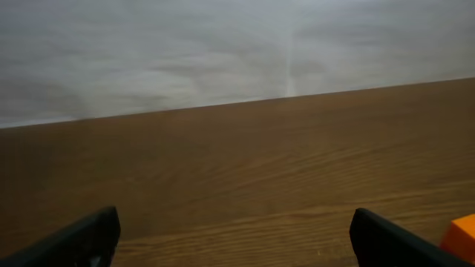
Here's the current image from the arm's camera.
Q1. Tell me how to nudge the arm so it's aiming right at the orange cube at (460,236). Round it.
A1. right: 19 cm, then down: 10 cm

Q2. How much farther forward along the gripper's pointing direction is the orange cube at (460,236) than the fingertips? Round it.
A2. 9 cm

